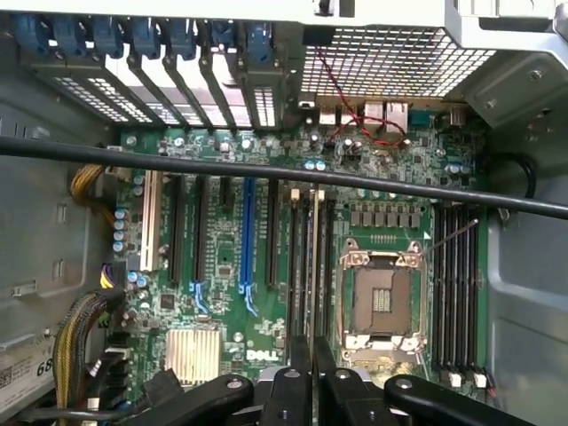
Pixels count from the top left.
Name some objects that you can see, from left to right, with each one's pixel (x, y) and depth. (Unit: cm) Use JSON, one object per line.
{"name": "blue plastic latch", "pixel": [29, 32], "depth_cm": 18.0}
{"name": "blue plastic latch", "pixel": [69, 35], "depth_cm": 18.2}
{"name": "black yellow cable bundle", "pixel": [69, 368], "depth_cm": 21.4}
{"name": "black yellow cable bundle", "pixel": [84, 177], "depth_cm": 23.3}
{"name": "blue plastic latch", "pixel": [106, 31], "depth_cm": 17.9}
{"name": "blue plastic latch", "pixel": [145, 37], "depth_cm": 18.1}
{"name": "black memory slot", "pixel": [177, 199], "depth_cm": 29.4}
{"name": "blue plastic latch", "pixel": [183, 38], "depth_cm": 18.1}
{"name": "black memory slot", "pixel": [200, 216], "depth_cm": 29.7}
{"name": "green computer motherboard", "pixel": [222, 272], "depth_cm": 29.8}
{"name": "blue plastic latch", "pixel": [224, 32], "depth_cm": 18.2}
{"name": "blue expansion slot", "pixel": [246, 284], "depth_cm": 28.7}
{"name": "blue plastic latch", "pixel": [259, 46], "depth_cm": 18.5}
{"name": "black memory slot", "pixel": [272, 204], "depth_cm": 29.8}
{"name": "black memory slot", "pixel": [292, 275], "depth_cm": 29.8}
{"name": "black memory slot", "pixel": [327, 285], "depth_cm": 29.6}
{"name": "black memory slot", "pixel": [437, 335], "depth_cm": 29.3}
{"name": "black memory slot", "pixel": [462, 211], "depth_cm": 29.8}
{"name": "black memory slot", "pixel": [475, 280], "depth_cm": 29.3}

